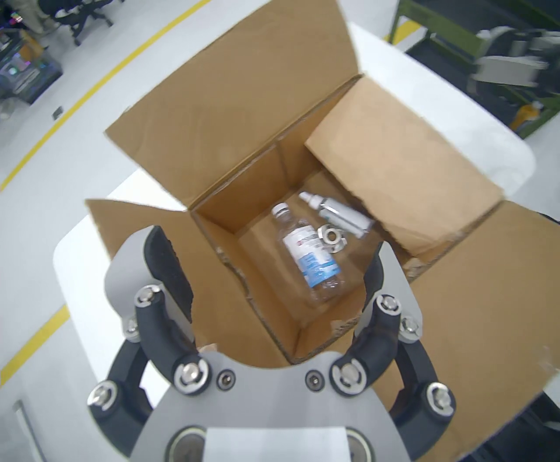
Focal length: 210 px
Quick one: depth of the spot at pixel (212, 201)? Answer: about 29.9 cm
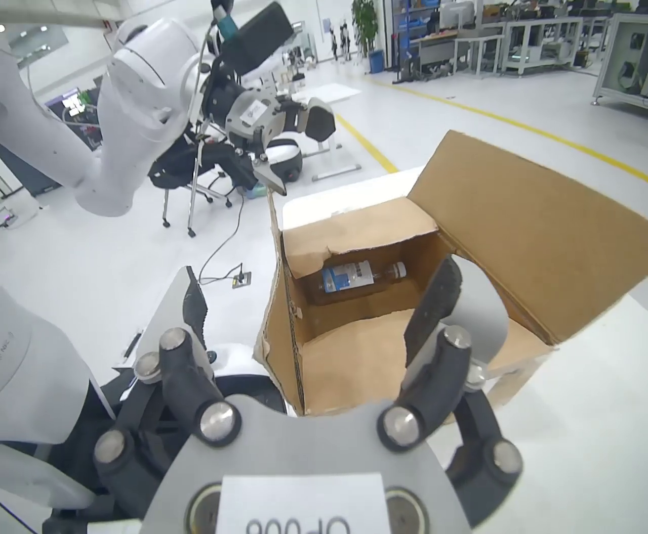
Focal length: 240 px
Quick one: depth of the spot at pixel (134, 67)? Answer: about 27.3 cm
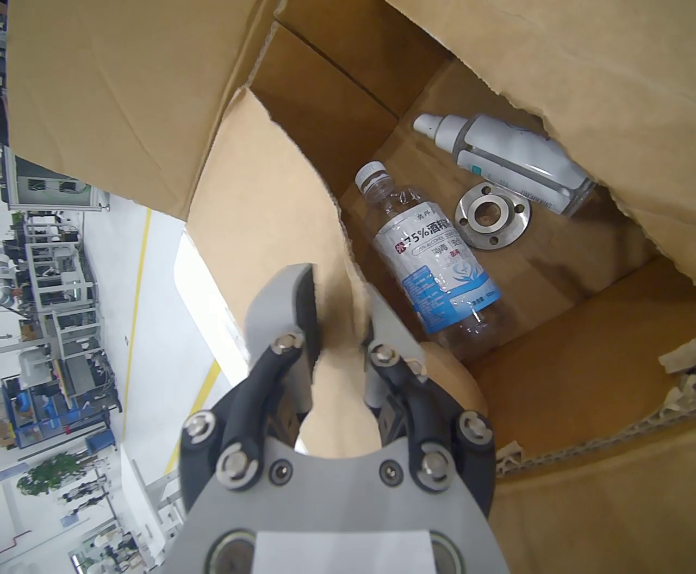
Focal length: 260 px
Quick one: depth of the spot at pixel (72, 193)? Answer: about 250.5 cm
